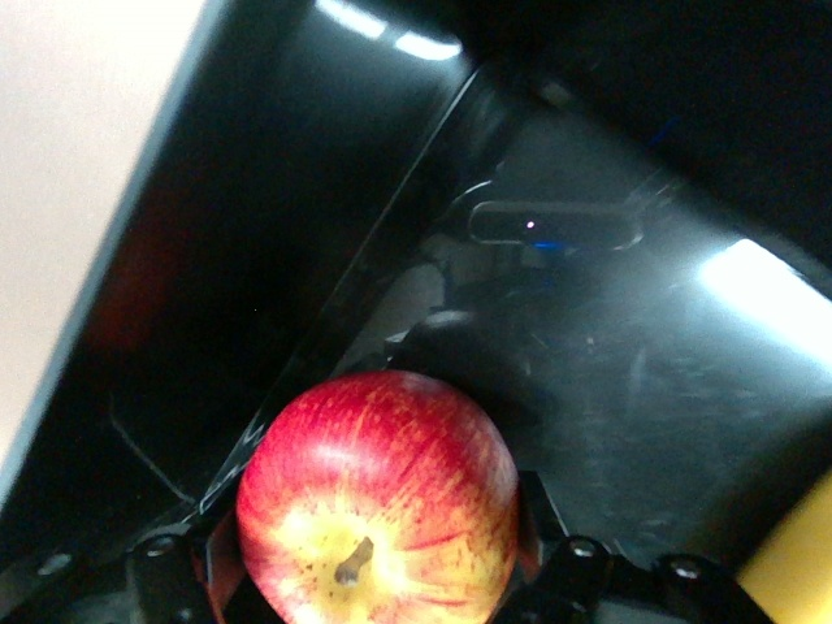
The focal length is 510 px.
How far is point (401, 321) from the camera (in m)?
0.177
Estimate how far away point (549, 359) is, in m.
0.165
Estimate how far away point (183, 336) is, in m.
0.119
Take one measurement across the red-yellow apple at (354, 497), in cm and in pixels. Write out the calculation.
True size ≈ 7.3 cm
Opposite edges: (237, 497), (519, 497)
Size in the image = 519 − 237 = 282 px
